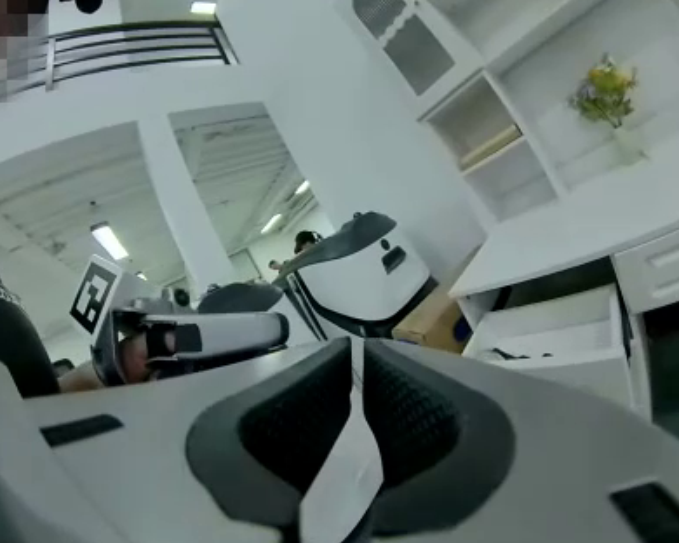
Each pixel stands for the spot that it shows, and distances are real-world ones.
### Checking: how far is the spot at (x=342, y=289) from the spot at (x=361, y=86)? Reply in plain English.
1.101 meters

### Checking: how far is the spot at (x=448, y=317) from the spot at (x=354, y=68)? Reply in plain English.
1.354 meters

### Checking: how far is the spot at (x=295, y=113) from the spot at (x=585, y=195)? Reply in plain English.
1.833 meters

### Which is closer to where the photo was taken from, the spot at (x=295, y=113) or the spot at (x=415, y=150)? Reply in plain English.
The spot at (x=415, y=150) is nearer.

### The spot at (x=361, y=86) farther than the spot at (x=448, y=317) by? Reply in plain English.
by 0.394 meters

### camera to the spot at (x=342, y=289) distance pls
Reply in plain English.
Somewhere near 1.103 meters.

